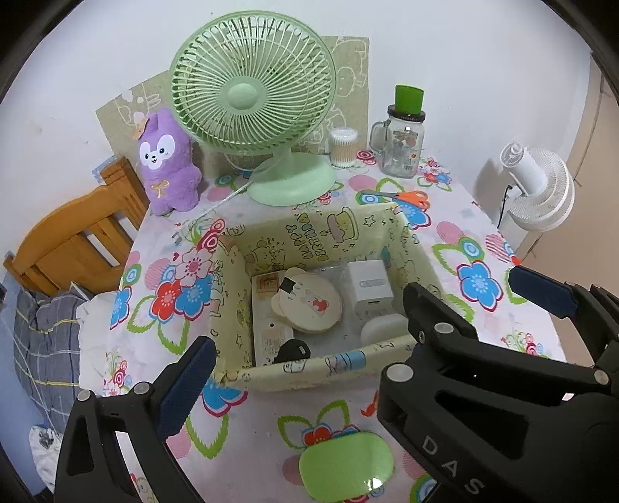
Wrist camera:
### The spot at (462, 325) or the yellow cartoon-print box at (310, 367): which one is farther away from the camera?
the yellow cartoon-print box at (310, 367)

### The spot at (415, 391) or the green oval case at (346, 467): which one is farther away from the camera?
the green oval case at (346, 467)

### The spot at (255, 424) or the spot at (459, 180): which one is farther away from the camera?
the spot at (459, 180)

### The spot at (336, 129) or the spot at (173, 331): which one is farther away from the camera?
the spot at (336, 129)

### Need depth of the spot at (271, 464) from the camera. Answer in mm. No need to be exact.
184 millimetres

